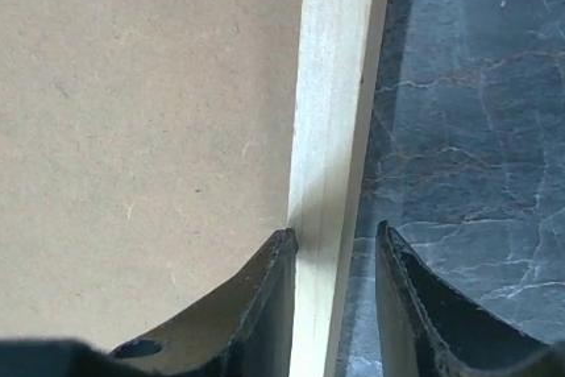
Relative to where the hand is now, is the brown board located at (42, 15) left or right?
Looks like left.

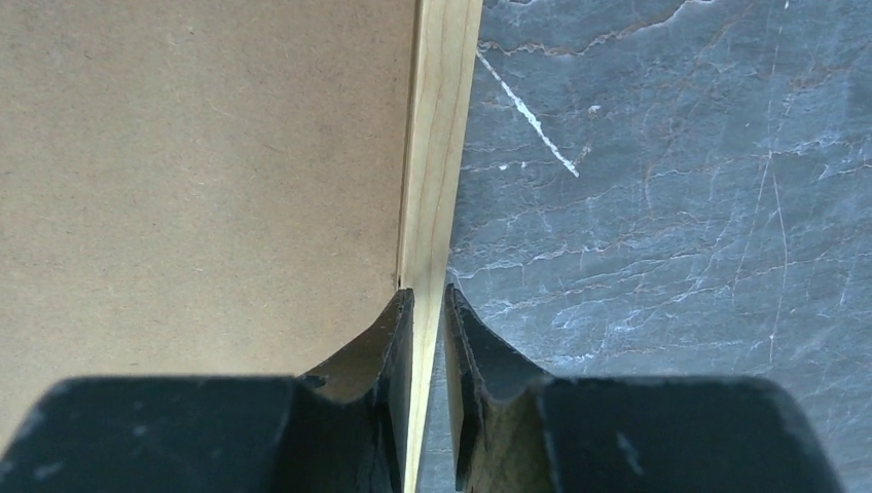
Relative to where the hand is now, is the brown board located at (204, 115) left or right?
Looks like left.

